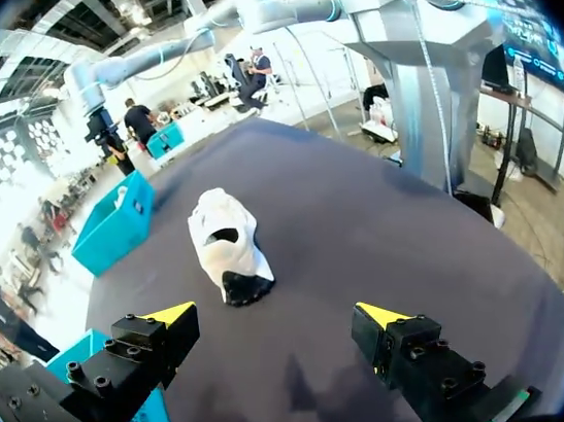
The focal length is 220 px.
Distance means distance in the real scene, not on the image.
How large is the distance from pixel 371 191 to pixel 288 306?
277 millimetres

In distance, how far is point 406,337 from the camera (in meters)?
0.060

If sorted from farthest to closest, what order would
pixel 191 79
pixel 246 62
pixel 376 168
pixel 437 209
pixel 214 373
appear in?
pixel 191 79 → pixel 246 62 → pixel 376 168 → pixel 437 209 → pixel 214 373

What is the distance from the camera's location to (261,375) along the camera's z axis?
23.2 cm

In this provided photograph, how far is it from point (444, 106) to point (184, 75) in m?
6.855

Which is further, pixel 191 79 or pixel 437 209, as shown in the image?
pixel 191 79

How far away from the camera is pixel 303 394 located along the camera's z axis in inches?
7.79

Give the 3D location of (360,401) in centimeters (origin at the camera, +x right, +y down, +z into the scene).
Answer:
(9.5, 22.2, 16.9)

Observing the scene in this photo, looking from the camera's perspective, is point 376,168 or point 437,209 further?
point 376,168

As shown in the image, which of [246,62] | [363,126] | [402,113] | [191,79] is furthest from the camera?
[191,79]

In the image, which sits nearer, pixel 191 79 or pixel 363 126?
pixel 363 126

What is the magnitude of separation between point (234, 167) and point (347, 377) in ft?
2.195

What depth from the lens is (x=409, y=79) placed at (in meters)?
0.498

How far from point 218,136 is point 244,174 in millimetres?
599

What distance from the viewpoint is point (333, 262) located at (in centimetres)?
33.3

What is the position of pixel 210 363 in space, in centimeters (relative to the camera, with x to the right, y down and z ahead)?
(-10.8, 23.3, 26.1)

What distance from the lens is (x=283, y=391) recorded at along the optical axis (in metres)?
0.207

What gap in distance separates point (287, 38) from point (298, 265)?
4.021 m

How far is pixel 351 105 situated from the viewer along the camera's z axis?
294.5 centimetres

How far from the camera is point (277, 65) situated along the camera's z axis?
3587 mm

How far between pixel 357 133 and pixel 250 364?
7.997ft

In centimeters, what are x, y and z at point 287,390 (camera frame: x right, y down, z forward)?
(0.8, 22.7, 20.7)

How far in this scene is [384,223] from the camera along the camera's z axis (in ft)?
1.157
